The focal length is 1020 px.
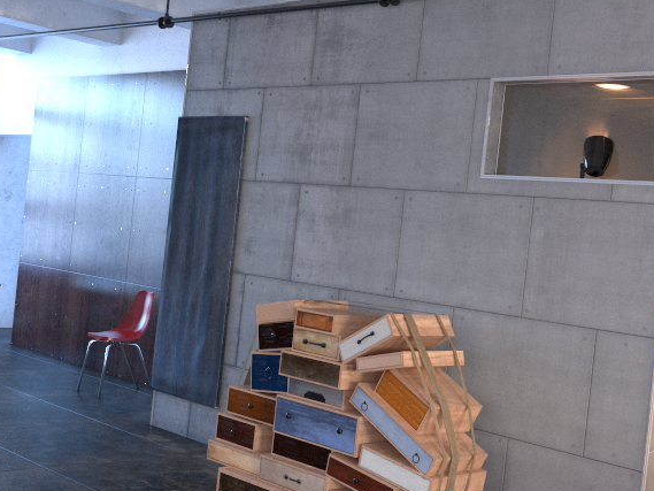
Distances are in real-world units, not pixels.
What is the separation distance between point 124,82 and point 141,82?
32 cm

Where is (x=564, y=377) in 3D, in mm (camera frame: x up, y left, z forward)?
(-731, -1317, 5566)

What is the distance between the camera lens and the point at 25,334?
12008 mm

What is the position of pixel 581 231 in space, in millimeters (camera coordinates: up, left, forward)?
(76, -1402, 5552)

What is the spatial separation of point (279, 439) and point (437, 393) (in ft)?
3.98

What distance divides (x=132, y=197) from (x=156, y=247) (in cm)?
71

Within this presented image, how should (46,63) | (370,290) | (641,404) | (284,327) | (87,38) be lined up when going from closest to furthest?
(641,404) < (284,327) < (370,290) < (87,38) < (46,63)

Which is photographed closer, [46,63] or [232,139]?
[232,139]

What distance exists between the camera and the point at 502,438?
5.84 metres

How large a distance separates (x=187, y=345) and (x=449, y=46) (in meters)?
3.20

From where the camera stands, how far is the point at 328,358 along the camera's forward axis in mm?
5843

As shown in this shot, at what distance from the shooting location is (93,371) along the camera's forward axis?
10775 mm

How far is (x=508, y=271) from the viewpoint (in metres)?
5.89

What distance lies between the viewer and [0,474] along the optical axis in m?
6.42

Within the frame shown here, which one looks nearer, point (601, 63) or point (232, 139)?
point (601, 63)

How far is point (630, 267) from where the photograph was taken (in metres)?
5.32

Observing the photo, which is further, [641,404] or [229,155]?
[229,155]

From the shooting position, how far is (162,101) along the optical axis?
10.3 m

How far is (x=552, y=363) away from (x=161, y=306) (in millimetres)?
3713

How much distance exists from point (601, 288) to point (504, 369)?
795 mm

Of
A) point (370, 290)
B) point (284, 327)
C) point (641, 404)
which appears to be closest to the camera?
point (641, 404)

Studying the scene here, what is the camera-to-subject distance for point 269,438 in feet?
21.2

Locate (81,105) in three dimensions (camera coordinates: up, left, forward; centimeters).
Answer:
(156, 272, 1146)
